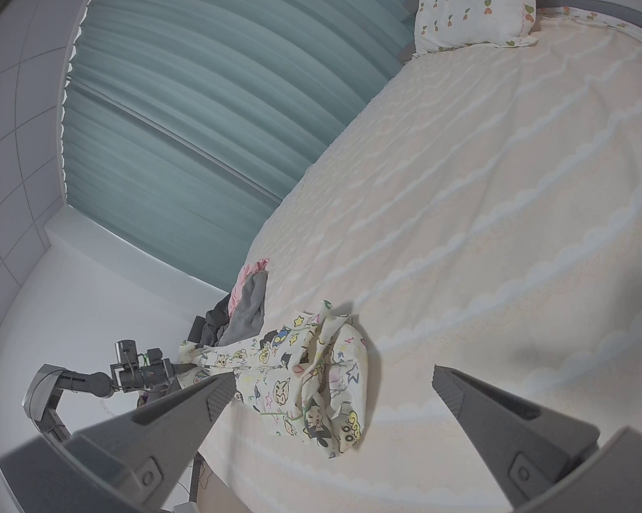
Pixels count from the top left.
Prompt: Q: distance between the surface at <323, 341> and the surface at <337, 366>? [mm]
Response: around 36 mm

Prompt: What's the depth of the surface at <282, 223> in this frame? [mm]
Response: around 1058 mm

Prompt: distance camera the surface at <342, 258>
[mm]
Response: around 382 mm

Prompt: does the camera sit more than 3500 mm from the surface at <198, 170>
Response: no

